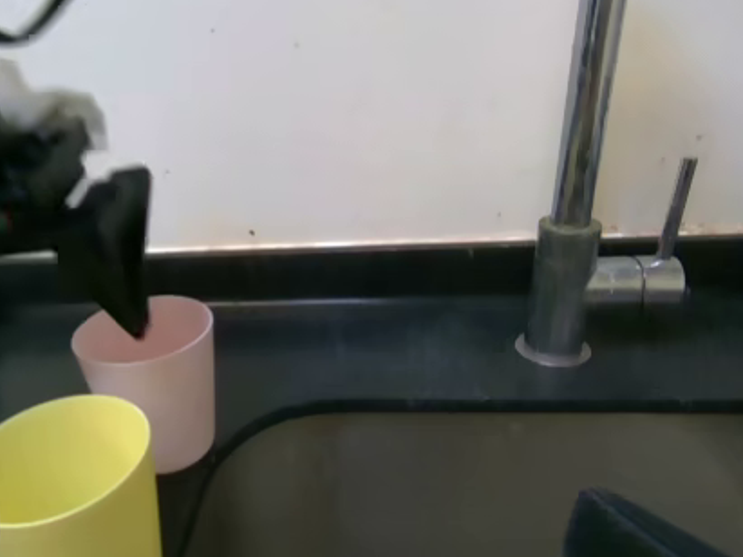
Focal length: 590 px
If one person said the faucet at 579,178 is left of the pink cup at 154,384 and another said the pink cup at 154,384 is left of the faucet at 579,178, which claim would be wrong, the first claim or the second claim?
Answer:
the first claim
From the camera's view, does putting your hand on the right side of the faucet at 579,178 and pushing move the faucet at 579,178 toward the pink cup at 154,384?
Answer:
yes
